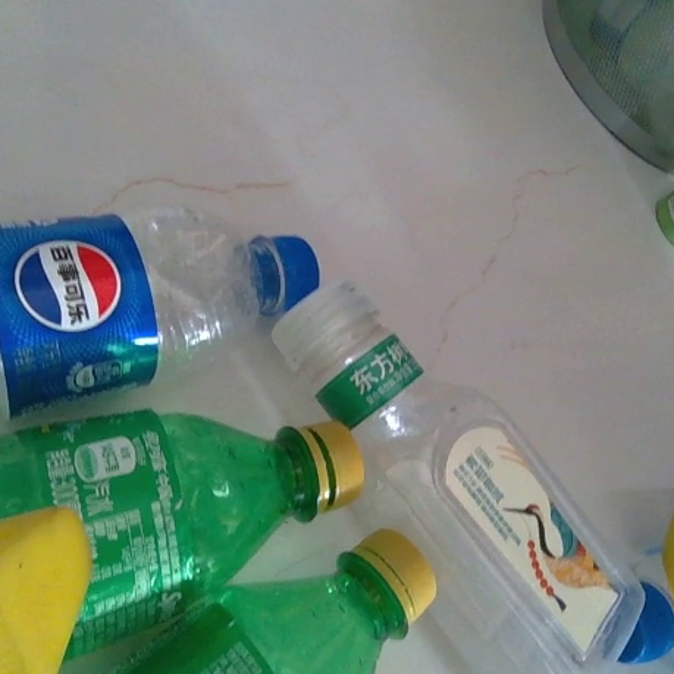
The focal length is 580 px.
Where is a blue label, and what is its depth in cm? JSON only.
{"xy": [65, 281], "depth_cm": 15.8}
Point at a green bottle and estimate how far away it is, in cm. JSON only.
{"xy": [179, 497], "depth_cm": 14.7}
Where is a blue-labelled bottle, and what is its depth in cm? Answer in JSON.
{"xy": [22, 317], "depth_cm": 15.0}
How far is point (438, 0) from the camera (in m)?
0.399
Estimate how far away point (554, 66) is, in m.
0.439
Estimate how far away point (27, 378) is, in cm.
15.4
